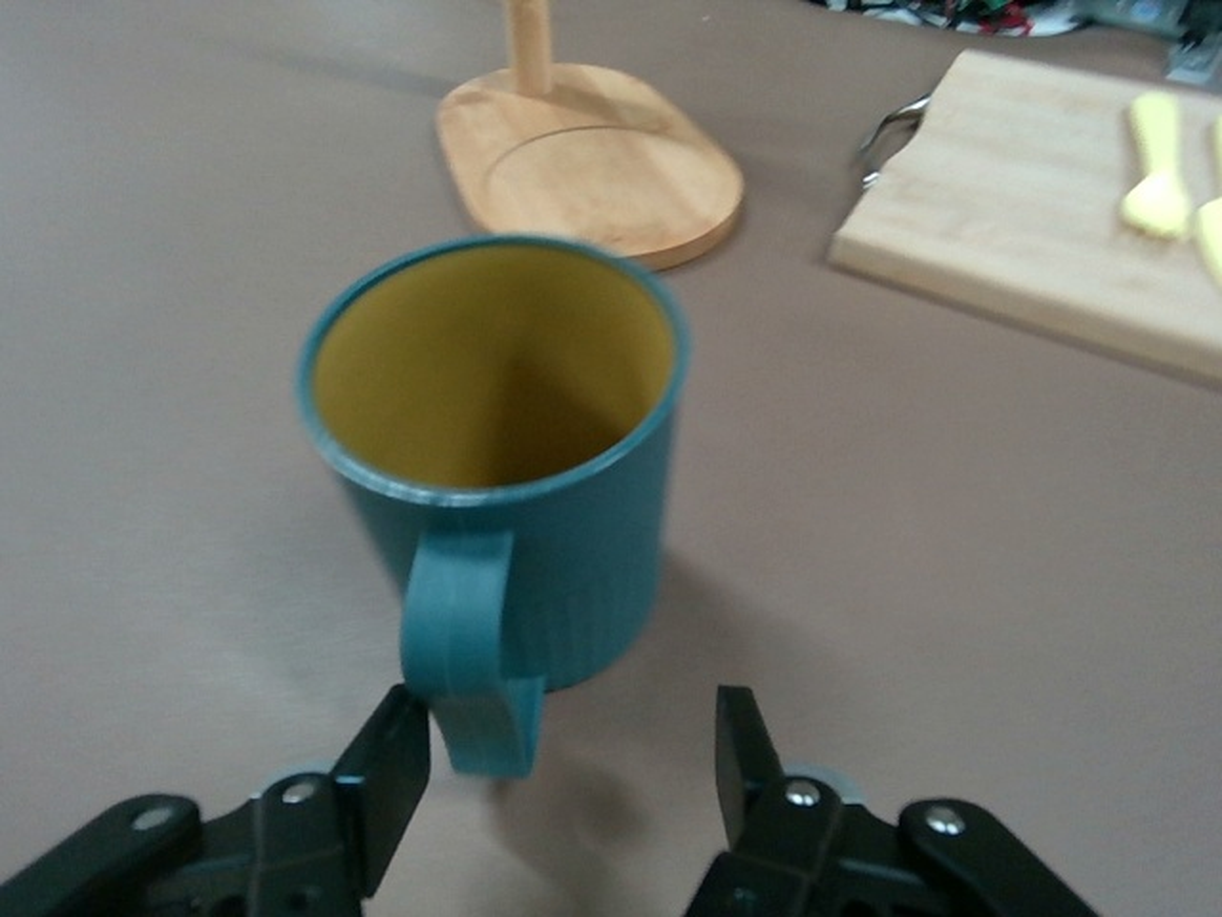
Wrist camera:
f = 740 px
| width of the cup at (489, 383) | 0.064 m |
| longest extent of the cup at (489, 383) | 0.116 m |
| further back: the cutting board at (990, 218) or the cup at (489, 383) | the cutting board |
